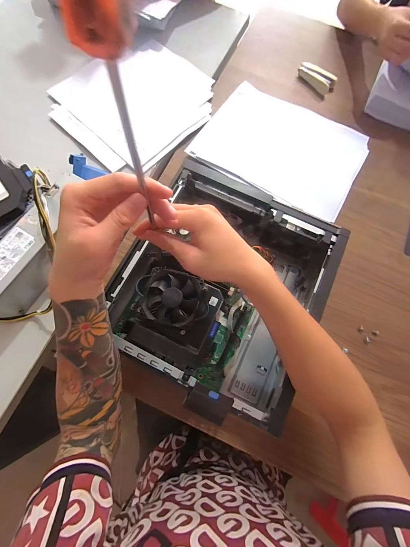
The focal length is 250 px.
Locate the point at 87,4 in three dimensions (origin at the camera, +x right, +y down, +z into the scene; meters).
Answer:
(-0.043, -0.099, 0.090)

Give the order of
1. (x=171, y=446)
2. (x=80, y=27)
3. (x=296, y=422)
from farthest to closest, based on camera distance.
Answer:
(x=171, y=446) > (x=296, y=422) > (x=80, y=27)

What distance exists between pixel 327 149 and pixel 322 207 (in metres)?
0.149

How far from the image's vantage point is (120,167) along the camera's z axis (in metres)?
0.506

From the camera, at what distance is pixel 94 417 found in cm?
30.0

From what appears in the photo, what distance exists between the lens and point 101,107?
20.96 inches

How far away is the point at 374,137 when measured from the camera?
0.566 metres

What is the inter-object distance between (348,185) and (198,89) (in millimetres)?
408

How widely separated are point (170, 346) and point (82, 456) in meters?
0.158

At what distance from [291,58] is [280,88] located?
10.7 cm

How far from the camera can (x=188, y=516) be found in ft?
0.868

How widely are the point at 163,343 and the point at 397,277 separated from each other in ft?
1.451

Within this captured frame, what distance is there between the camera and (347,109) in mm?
580

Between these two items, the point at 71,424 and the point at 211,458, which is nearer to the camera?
the point at 71,424

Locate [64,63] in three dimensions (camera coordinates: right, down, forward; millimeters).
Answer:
(-341, -508, 594)

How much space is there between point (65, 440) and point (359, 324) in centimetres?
47.7

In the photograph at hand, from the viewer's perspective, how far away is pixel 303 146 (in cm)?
53.5

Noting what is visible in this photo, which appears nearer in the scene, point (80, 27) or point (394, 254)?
point (80, 27)

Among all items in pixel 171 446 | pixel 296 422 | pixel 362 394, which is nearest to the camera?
pixel 362 394

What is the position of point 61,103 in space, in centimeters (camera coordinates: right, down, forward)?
(-31.7, -37.6, 54.1)

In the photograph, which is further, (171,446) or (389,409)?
(171,446)

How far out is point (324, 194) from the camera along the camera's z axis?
1.593 feet

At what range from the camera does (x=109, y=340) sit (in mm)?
294
